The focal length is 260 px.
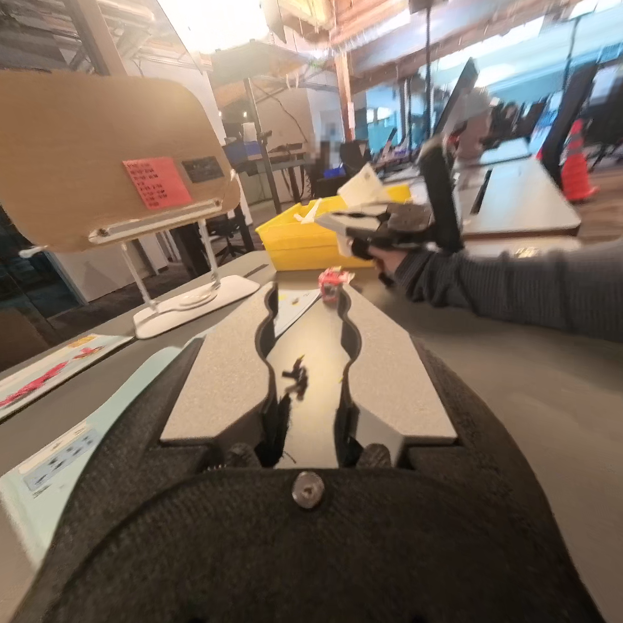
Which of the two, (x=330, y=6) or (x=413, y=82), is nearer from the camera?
(x=330, y=6)

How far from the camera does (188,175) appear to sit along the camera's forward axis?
0.472 metres

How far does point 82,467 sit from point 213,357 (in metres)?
0.243

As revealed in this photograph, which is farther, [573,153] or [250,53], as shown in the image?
[573,153]

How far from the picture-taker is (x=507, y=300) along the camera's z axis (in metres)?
0.267

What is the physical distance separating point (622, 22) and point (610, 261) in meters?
6.561

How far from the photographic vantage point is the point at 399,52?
4.738 meters

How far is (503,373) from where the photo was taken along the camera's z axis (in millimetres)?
221

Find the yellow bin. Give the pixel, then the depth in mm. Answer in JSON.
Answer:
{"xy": [296, 236], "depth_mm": 515}

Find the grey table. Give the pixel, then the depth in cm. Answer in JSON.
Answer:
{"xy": [505, 387], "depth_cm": 21.0}

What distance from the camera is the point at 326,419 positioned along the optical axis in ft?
0.715

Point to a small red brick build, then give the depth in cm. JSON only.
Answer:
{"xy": [332, 286], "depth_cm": 39.4}

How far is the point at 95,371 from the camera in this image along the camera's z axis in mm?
361

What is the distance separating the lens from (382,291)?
15.76 inches

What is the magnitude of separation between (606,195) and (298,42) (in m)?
5.117

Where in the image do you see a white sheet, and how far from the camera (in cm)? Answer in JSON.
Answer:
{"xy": [293, 311], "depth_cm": 40.0}

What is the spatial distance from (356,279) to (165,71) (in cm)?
595.5

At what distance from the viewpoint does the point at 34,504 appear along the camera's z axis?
20.0 centimetres

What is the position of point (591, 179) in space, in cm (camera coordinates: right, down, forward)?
(332.0, -155.9, 309.7)

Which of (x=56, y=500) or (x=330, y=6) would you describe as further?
(x=330, y=6)

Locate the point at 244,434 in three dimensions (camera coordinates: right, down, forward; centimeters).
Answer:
(-1.7, 3.1, 6.7)
